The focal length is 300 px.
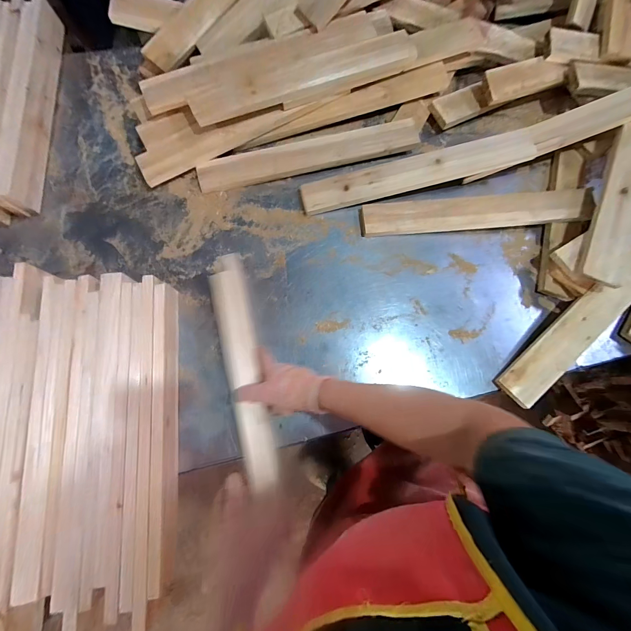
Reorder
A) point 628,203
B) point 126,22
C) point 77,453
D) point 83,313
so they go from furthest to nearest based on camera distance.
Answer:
point 126,22 > point 628,203 > point 83,313 > point 77,453

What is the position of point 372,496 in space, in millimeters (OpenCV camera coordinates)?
(127, 407, 674)

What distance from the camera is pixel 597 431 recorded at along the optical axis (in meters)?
1.013

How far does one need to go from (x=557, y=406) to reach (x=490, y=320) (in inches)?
29.49

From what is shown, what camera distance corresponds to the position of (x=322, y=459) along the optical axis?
1.232m

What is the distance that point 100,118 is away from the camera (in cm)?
70.5

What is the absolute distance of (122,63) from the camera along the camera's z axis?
746 millimetres

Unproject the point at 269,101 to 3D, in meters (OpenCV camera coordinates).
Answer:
(-0.098, -0.461, 0.646)

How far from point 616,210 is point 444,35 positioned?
0.527 metres

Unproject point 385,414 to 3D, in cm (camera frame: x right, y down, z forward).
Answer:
(8.9, 12.7, 38.2)

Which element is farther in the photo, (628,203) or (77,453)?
(628,203)

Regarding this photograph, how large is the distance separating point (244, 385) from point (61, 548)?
0.351 meters

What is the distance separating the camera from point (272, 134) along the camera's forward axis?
0.690 meters

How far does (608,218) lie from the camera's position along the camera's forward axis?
610 millimetres

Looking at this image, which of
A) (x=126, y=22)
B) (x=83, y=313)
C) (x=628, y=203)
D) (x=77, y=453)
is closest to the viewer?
(x=77, y=453)

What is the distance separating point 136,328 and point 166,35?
69.1cm

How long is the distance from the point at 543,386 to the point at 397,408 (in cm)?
37.1

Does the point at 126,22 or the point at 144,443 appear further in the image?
the point at 126,22

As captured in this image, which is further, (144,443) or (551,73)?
(551,73)

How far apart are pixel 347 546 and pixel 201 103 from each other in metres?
0.784

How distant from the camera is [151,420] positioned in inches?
19.37

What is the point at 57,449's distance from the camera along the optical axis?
479 mm

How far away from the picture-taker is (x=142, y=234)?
642mm
